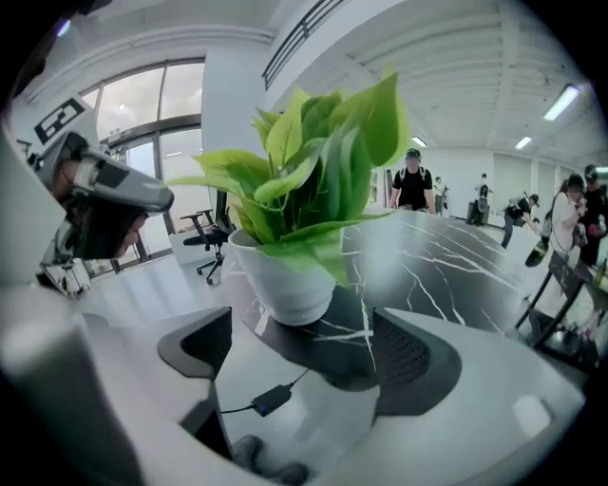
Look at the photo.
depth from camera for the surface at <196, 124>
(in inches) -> Close to 77.2 inches.
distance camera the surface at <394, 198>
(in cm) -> It's about 172.3 centimetres away.
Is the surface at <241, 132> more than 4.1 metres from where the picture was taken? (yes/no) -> No.
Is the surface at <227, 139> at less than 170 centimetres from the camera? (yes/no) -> No.
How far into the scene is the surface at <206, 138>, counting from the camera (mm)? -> Around 2024 millimetres.
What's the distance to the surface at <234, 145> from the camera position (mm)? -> Somewhere near 2316 millimetres.
